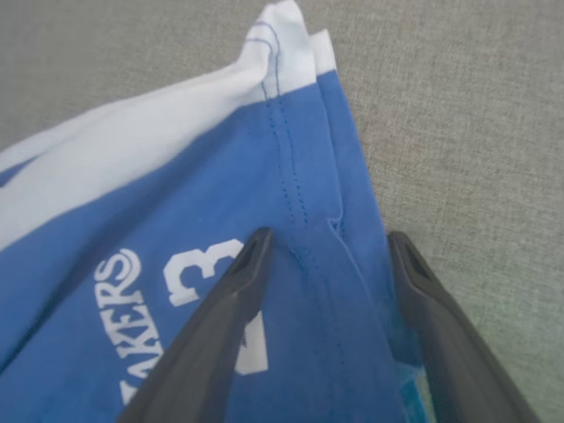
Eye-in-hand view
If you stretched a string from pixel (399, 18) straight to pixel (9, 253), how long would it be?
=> Approx. 17.1 cm
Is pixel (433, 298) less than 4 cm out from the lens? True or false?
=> False
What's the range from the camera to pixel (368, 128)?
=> Approx. 11.0 cm
